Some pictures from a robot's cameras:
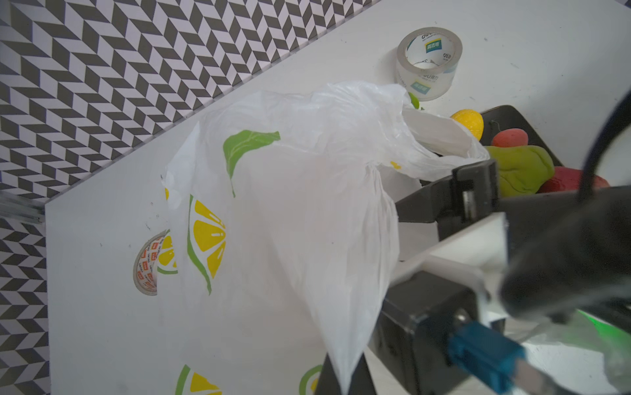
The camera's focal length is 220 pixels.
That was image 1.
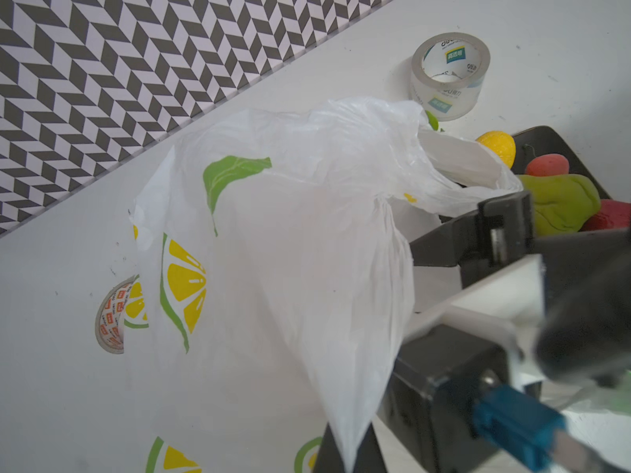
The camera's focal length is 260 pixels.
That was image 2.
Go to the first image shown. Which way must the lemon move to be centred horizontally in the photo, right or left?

left

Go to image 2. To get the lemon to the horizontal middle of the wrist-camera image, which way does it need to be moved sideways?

left

